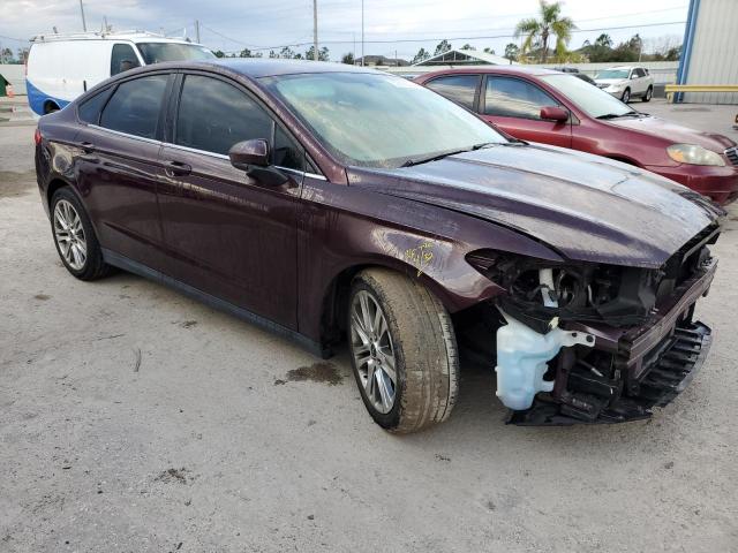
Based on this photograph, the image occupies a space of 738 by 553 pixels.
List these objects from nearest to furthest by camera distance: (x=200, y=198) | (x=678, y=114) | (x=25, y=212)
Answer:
1. (x=200, y=198)
2. (x=25, y=212)
3. (x=678, y=114)

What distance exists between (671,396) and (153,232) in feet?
10.1

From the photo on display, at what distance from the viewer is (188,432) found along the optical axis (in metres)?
2.84

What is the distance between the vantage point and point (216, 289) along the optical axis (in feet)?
11.8

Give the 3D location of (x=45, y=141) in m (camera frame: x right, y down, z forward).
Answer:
(-2.55, -1.07, 4.74)

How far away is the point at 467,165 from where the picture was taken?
9.87 feet

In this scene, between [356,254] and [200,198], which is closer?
[356,254]

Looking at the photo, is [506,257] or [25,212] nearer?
[506,257]

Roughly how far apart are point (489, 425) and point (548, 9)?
1841 inches

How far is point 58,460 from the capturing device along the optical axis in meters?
2.64

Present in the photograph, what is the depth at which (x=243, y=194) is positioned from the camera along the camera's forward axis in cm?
317

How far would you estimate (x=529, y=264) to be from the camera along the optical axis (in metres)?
2.31

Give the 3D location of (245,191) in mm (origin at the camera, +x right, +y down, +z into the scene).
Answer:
(-653, -446, 3160)

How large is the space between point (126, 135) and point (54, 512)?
8.38ft

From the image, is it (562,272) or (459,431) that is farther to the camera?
(459,431)

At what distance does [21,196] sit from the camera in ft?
26.4

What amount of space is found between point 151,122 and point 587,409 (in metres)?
3.10

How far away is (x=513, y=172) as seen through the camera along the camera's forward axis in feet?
9.57

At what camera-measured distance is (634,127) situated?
5.81 meters

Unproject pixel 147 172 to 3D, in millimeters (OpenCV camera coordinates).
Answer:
(-1395, -656, 3770)

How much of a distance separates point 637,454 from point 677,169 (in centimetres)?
371

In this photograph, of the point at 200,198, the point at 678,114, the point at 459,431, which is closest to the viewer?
the point at 459,431

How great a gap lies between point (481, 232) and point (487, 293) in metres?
0.24
